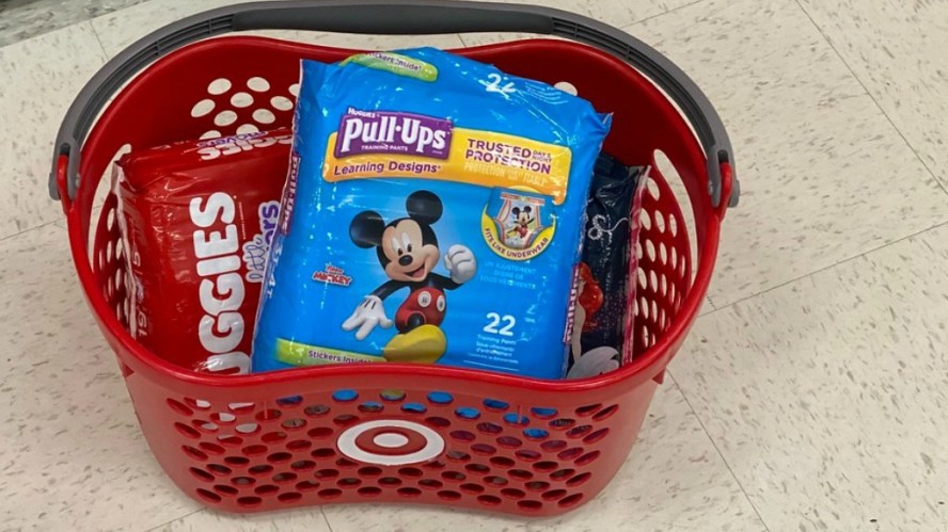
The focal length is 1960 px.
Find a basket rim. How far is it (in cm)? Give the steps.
Location: (298, 373)
Opposite edges: (74, 259), (708, 270)
Apparent size = sqrt((708 - 74)**2 + (270 - 259)**2) = 634 px
Actual size ~ 41.4 cm
Distance from the camera = focal length * actual size / apparent size = 1960 * 41.4 / 634 = 128.0 cm
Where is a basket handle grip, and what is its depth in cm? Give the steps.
Location: (398, 26)
Opposite edges: (114, 58), (705, 96)
Apparent size = sqrt((705 - 114)**2 + (96 - 58)**2) = 592 px
Actual size ~ 41.9 cm
Distance from the camera = focal length * actual size / apparent size = 1960 * 41.9 / 592 = 138.7 cm
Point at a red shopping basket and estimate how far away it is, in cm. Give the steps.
Location: (394, 403)
Opposite edges: (72, 239), (700, 305)
Apparent size = sqrt((700 - 72)**2 + (305 - 239)**2) = 631 px
Actual size ~ 45.1 cm
Distance from the camera = focal length * actual size / apparent size = 1960 * 45.1 / 631 = 140.1 cm
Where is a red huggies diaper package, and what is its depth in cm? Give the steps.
Location: (202, 242)
Opposite edges: (184, 367), (215, 140)
Apparent size = sqrt((215 - 184)**2 + (367 - 140)**2) = 229 px
Actual size ~ 16.9 cm
Distance from the camera = focal length * actual size / apparent size = 1960 * 16.9 / 229 = 144.6 cm
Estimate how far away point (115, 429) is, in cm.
153.9
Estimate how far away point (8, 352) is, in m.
1.57
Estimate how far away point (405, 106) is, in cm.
137.1
